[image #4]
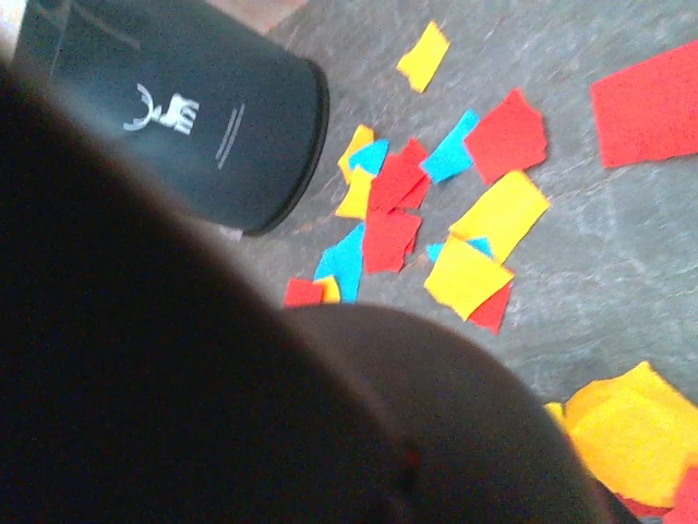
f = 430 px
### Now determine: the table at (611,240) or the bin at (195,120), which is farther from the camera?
The bin is farther.

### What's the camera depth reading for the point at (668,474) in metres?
Looks like 0.196 m.

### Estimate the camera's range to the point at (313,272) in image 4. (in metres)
Its depth is about 0.431 m.

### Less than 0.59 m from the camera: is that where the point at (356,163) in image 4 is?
yes

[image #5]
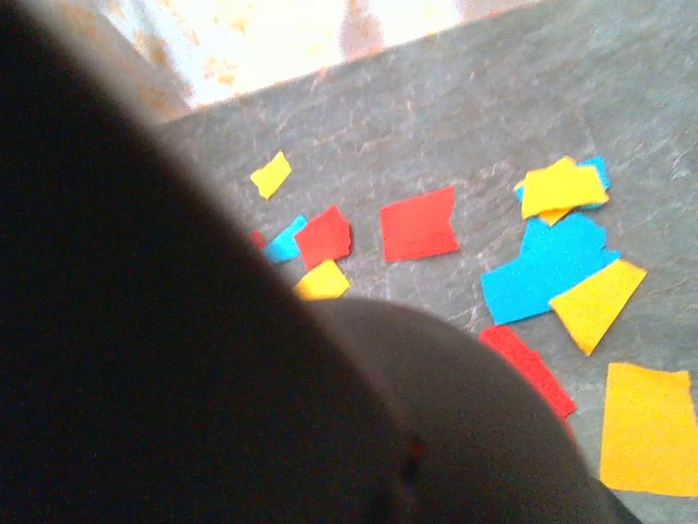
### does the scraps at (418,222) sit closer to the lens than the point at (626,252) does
no

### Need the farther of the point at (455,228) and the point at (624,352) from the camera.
My answer is the point at (455,228).

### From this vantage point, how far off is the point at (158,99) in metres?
Roughly 0.645 m from the viewpoint.

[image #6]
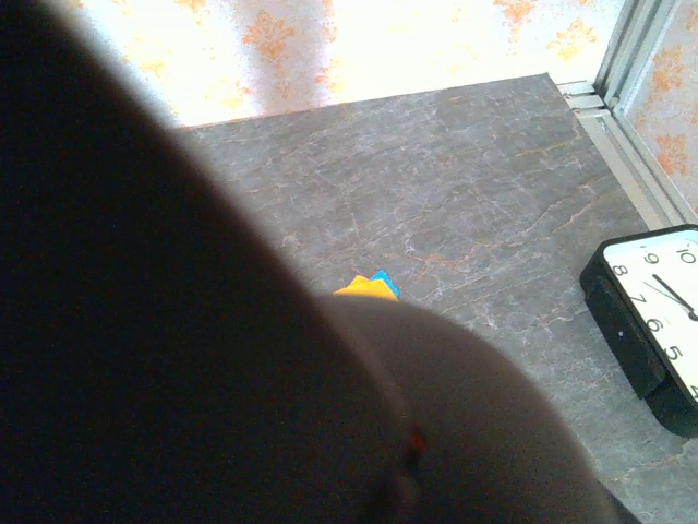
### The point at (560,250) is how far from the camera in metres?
Maybe 0.390 m.

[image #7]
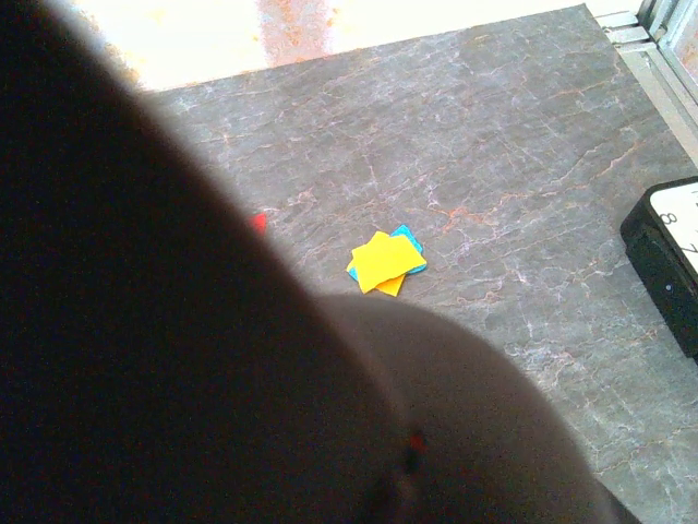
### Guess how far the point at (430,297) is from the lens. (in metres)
0.337 m.

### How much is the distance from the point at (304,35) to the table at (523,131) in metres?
Roughly 0.277 m.

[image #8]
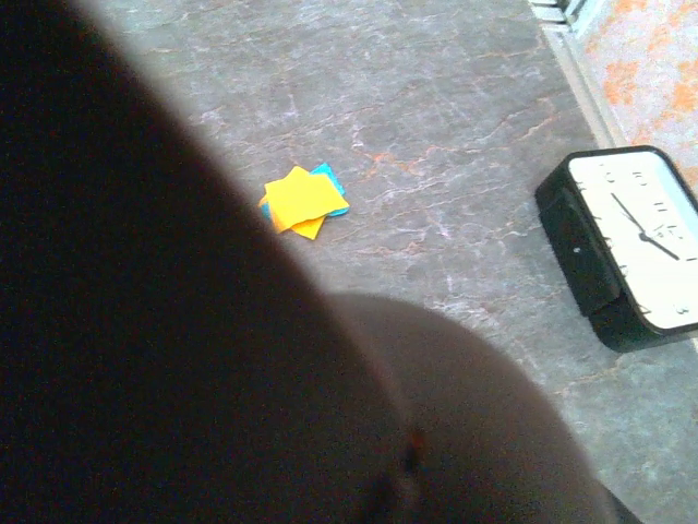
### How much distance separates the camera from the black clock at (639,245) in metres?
0.302 m, roughly.

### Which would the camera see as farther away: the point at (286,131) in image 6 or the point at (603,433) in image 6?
The point at (286,131) in image 6 is the farther one.

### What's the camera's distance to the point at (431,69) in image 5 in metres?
About 0.454 m from the camera.

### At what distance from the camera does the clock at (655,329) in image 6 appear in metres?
That's 0.305 m.

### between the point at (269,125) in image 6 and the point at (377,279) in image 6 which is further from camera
The point at (269,125) in image 6 is further away.

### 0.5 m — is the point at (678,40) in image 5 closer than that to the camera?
yes

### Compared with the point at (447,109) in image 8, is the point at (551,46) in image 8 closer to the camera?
no

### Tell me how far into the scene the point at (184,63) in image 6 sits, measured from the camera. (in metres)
It's about 0.499 m away.

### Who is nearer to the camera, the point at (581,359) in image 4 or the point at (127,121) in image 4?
the point at (581,359) in image 4

